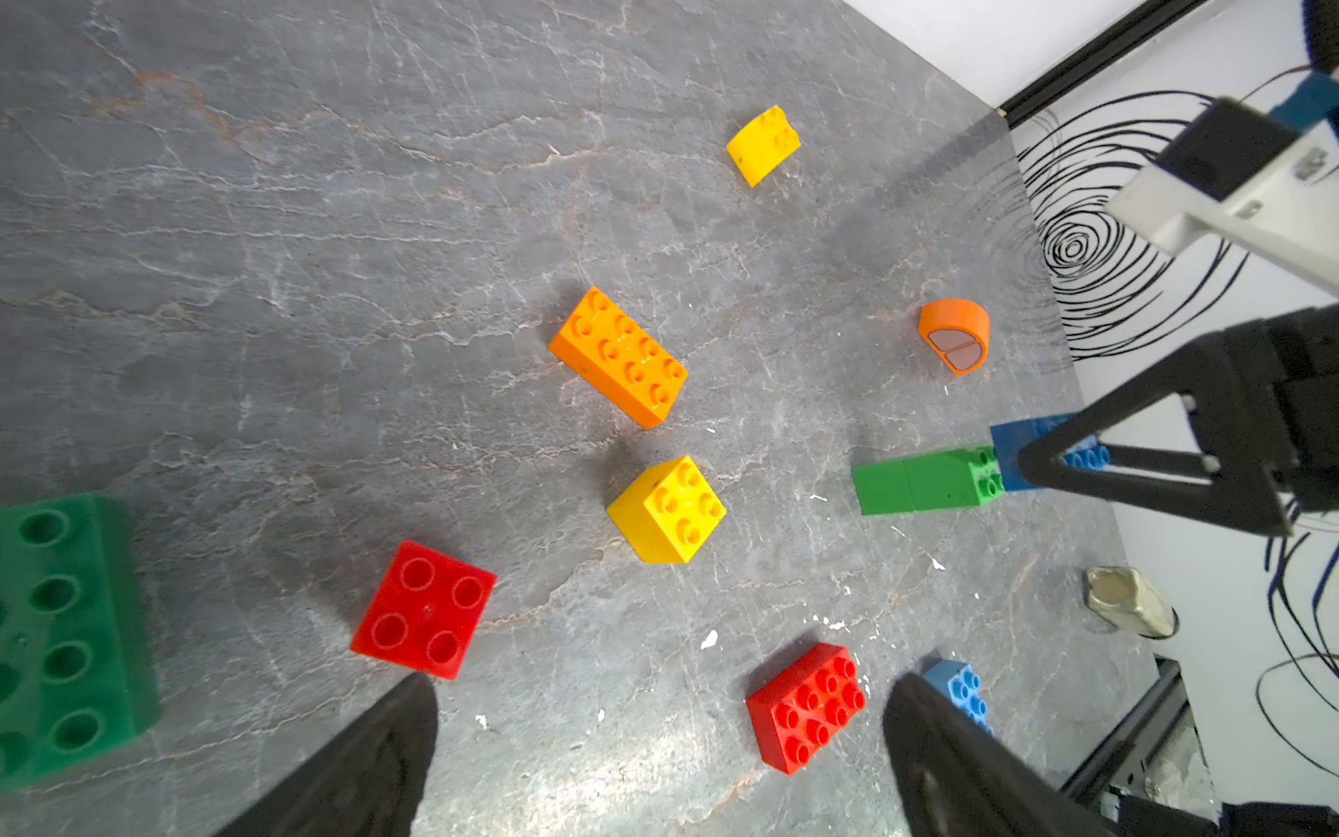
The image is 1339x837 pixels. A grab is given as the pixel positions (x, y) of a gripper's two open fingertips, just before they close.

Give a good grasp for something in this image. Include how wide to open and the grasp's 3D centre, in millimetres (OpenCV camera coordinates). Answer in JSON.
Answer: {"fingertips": [[737, 117], [781, 184]], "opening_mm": 53, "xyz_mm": [69, -184, 336]}

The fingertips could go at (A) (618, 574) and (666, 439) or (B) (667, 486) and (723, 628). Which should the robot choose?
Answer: A

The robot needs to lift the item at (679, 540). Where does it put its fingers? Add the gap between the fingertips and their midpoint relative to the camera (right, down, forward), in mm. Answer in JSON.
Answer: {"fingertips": [[628, 439], [679, 589]], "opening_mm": 72, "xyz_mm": [-5, 40, 224]}

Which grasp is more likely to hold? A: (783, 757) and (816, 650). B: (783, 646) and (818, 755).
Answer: B

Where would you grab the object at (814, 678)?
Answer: [[780, 637], [810, 776]]

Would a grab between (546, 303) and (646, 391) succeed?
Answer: No

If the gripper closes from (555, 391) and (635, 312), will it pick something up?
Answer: Yes

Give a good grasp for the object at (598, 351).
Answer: [[579, 431], [644, 301]]

